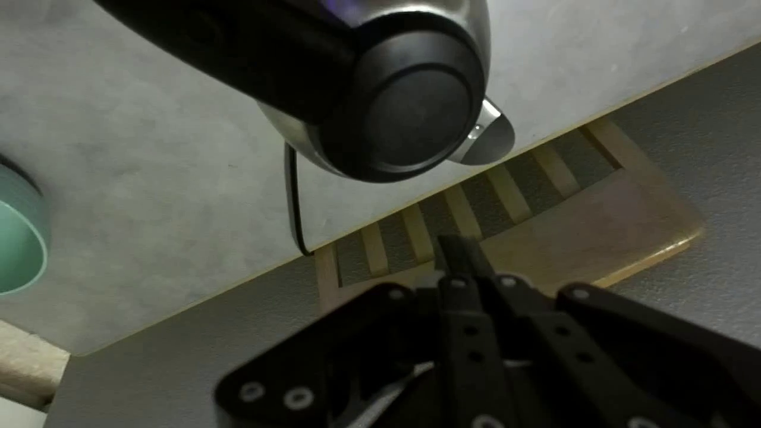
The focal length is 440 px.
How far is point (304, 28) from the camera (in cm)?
16.0
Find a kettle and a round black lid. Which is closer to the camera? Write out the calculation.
Kettle: pixel (360, 70), depth ≈ 17.4 cm
Round black lid: pixel (400, 123), depth ≈ 19.6 cm
Depths: 17.4 < 19.6
Closer: kettle
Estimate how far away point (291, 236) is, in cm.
54.1
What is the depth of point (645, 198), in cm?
47.8
